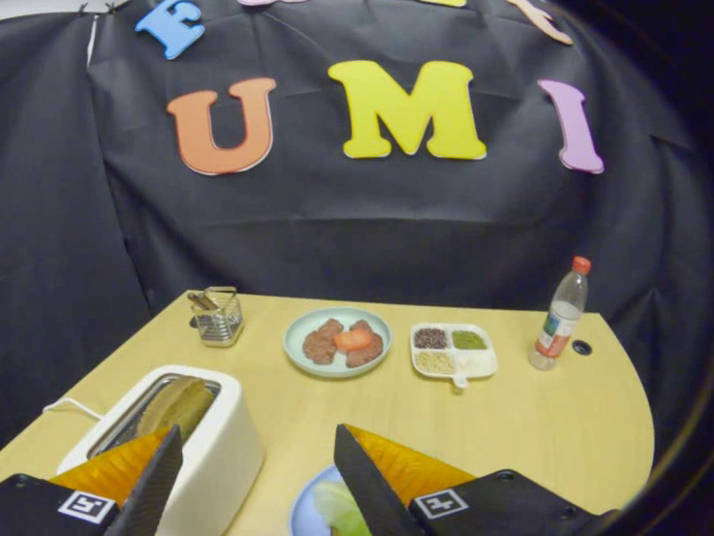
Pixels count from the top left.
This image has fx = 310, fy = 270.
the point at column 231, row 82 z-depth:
0.64 meters
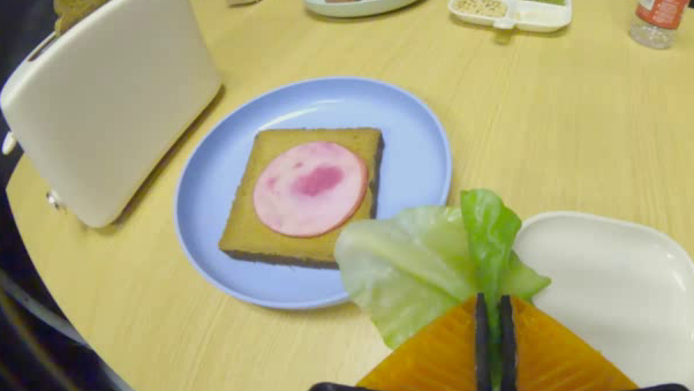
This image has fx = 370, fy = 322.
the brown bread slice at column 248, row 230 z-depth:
0.24 meters
